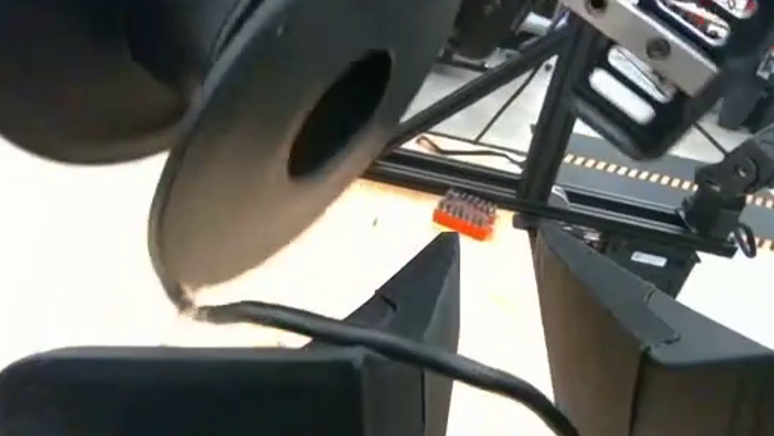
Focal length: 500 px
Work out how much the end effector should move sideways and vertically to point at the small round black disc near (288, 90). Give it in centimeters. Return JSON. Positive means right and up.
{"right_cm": -3.0, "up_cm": 4.4}
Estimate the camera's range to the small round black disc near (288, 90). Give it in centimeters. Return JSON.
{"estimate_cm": 6.0}
